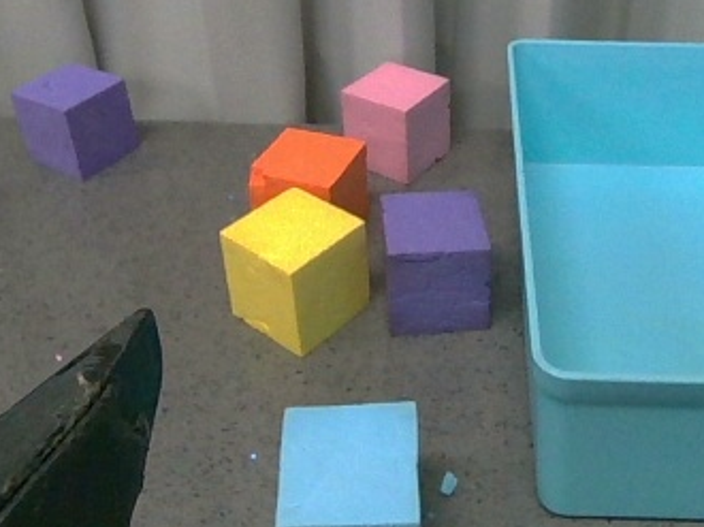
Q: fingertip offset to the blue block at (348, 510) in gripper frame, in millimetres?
left 38; down 222; forward 139
